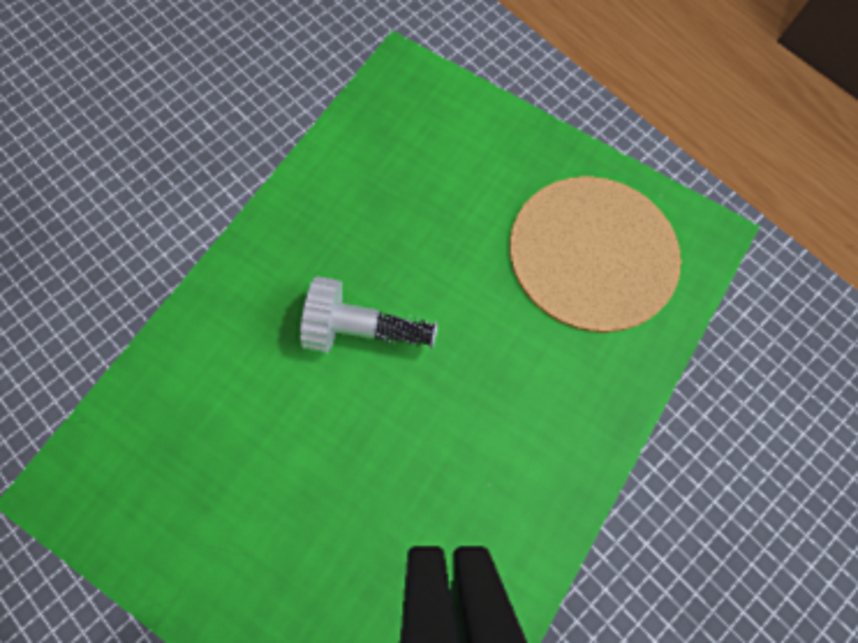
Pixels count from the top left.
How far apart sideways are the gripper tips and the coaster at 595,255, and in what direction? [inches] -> Right by 4.3 in.
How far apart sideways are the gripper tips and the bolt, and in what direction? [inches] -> Left by 1.0 in.
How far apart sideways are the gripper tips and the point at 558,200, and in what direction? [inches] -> Right by 3.6 in.
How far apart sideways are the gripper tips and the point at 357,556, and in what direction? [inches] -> Left by 0.9 in.
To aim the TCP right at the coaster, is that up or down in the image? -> Up.
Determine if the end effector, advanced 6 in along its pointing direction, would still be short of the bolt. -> Yes.
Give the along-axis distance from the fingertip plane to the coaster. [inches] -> 10.9 in.
